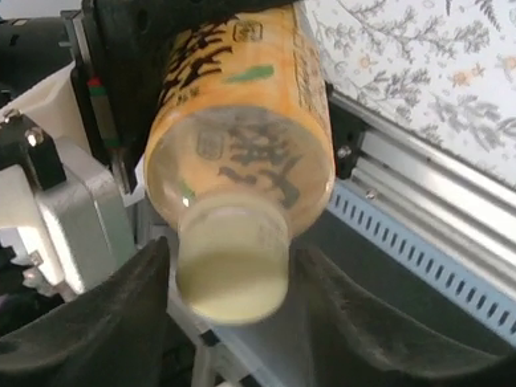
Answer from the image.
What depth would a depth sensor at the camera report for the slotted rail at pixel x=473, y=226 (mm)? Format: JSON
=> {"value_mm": 461}
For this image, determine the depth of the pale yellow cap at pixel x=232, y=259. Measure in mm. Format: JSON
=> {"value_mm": 129}
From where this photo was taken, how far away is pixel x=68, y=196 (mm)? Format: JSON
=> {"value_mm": 153}
